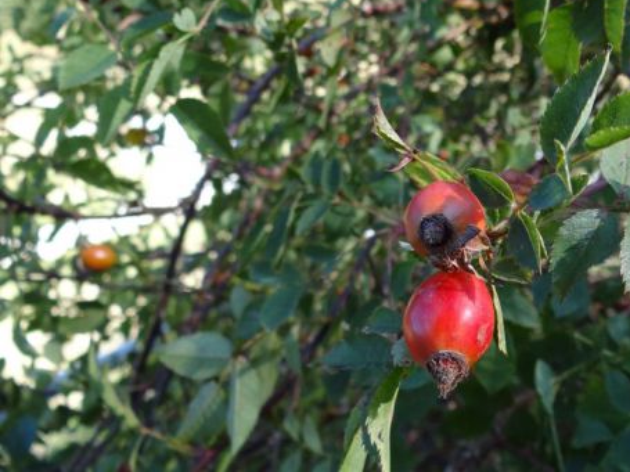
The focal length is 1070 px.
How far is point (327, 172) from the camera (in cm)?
28.9
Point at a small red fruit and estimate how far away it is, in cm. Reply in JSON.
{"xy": [449, 325], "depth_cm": 19.1}
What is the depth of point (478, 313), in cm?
19.2
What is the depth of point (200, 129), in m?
0.278
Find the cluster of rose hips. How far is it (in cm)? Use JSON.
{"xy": [453, 287], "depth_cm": 19.3}
